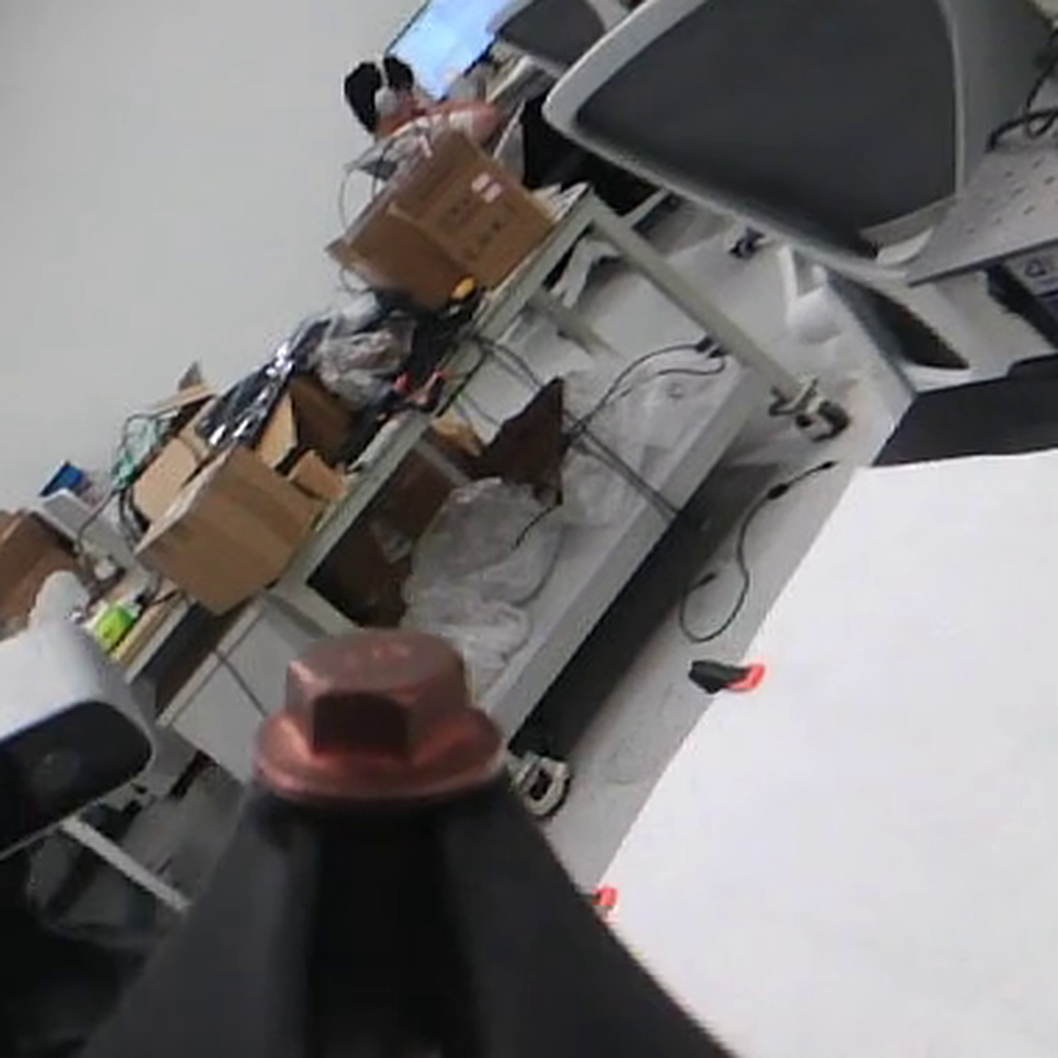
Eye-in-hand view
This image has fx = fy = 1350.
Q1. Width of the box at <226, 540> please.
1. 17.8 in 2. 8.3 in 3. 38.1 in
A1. 2.

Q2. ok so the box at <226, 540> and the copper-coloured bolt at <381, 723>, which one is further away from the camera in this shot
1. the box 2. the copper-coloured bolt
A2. 1.

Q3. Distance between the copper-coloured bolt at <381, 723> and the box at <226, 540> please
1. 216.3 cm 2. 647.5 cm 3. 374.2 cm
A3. 1.

